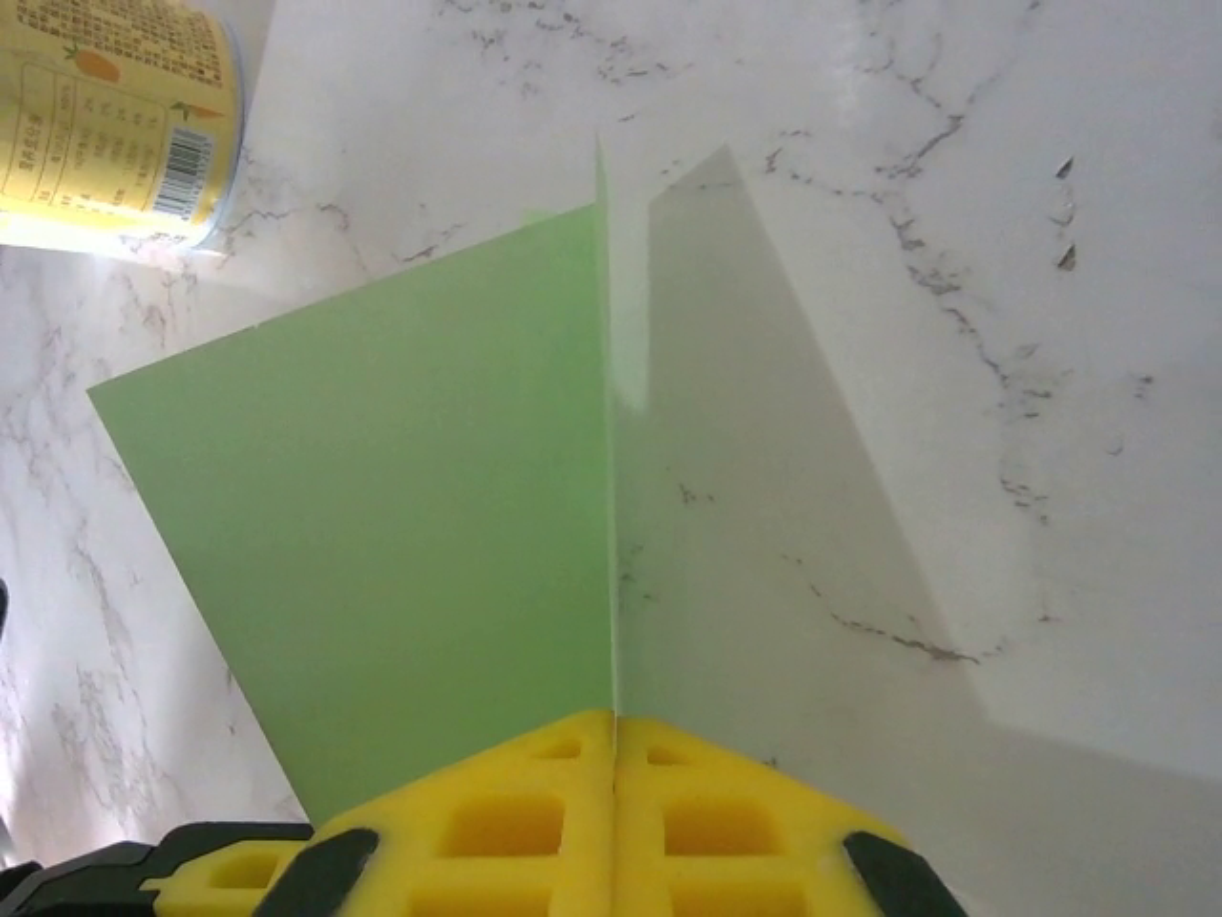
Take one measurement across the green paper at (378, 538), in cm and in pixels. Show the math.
Physical size ≈ 7.9 cm
Endpoints: (199, 607), (607, 452)
Apparent size = √((607 - 199)² + (607 - 452)²) = 436 px
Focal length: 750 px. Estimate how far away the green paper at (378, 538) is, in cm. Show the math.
Depth = focal length · physical size / apparent size = 750 · 7.9 / 436 = 13.6 cm
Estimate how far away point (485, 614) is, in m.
0.132
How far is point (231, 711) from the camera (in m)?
0.238
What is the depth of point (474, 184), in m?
0.155
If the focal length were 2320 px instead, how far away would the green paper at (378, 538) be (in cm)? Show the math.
Depth = focal length · physical size / apparent size = 2320 · 7.9 / 436 = 42.0 cm
